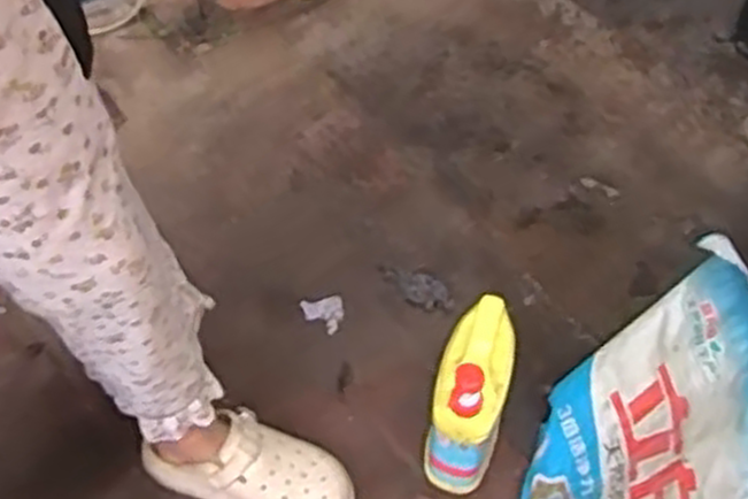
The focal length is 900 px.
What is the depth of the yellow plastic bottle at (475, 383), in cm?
99.5
